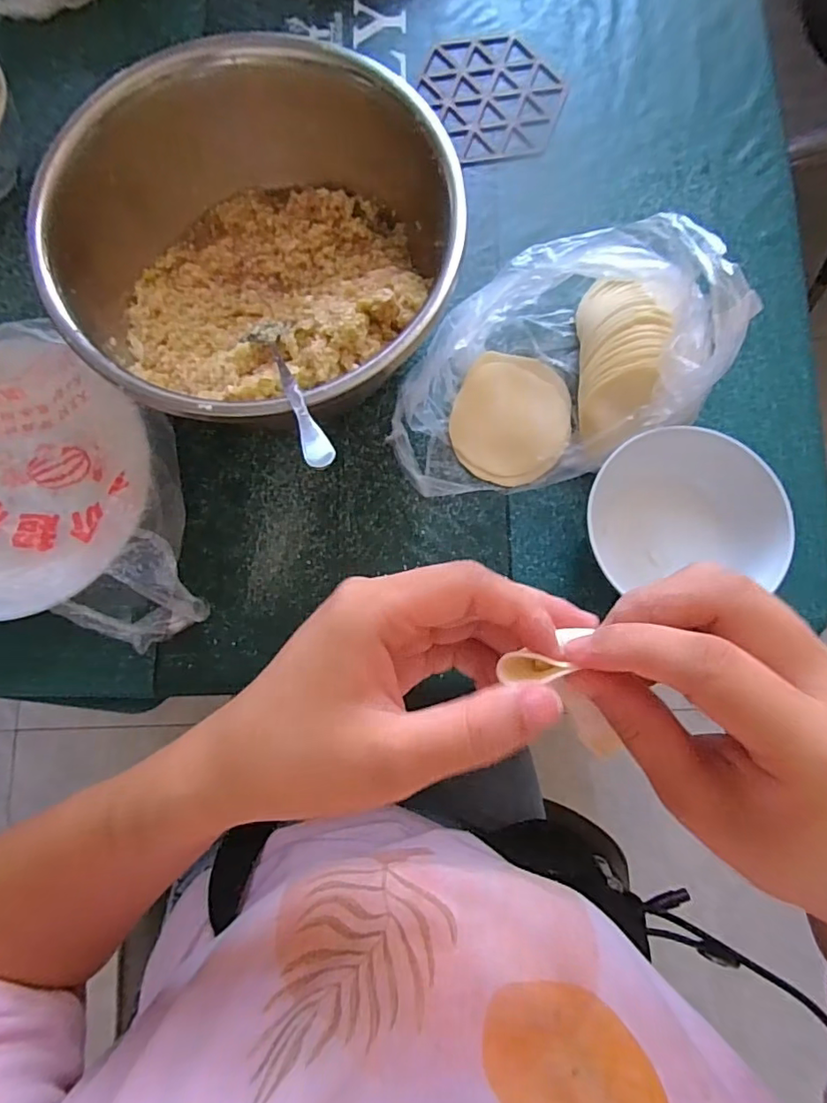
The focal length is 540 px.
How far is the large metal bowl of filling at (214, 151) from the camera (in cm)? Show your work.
Opposite edges: (27, 228), (467, 228)
Physical size ≈ 30.5 cm
Size in pixels = 467 - 27 = 440 px
Distance = focal length × physical size / size in pixels = 540 × 30.5 / 440 = 37.4 cm
